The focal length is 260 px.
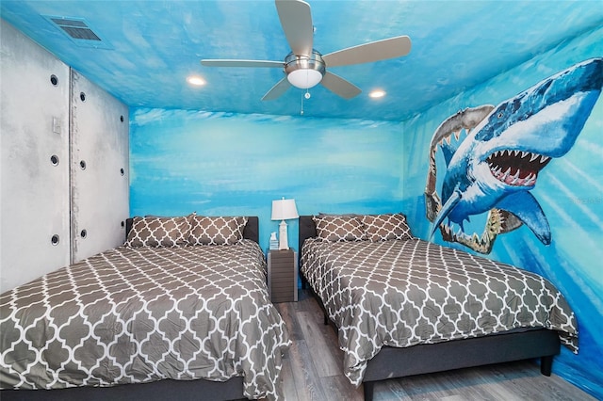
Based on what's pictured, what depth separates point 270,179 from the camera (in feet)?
11.5

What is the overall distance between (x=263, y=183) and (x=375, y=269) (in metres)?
2.03

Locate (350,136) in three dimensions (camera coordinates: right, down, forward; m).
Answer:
(0.71, -0.93, 3.71)

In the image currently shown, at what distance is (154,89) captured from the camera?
2676 millimetres

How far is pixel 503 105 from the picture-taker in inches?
90.4

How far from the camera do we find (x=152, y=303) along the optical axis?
1366mm

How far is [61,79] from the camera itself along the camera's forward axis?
214 centimetres

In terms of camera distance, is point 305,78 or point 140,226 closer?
point 305,78

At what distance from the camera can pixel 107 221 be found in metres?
2.77

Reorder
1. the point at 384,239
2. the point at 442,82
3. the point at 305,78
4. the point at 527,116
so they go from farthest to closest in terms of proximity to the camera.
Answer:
the point at 384,239 > the point at 442,82 > the point at 527,116 > the point at 305,78

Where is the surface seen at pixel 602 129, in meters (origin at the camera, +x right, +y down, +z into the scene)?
(1.93, -0.46, 1.66)

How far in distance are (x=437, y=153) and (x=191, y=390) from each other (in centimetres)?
325

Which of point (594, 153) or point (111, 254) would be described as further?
point (111, 254)

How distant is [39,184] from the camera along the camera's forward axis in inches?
75.6

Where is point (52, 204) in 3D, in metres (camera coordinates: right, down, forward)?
(-1.98, 0.03, 2.04)

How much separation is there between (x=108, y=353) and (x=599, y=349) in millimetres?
2881

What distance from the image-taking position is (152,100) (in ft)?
9.78

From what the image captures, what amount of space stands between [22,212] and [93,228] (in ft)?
2.58

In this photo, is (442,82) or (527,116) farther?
(442,82)

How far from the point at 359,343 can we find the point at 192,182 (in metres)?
2.77

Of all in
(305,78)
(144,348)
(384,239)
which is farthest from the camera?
(384,239)

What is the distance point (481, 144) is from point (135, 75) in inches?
131

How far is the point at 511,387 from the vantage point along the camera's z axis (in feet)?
5.57
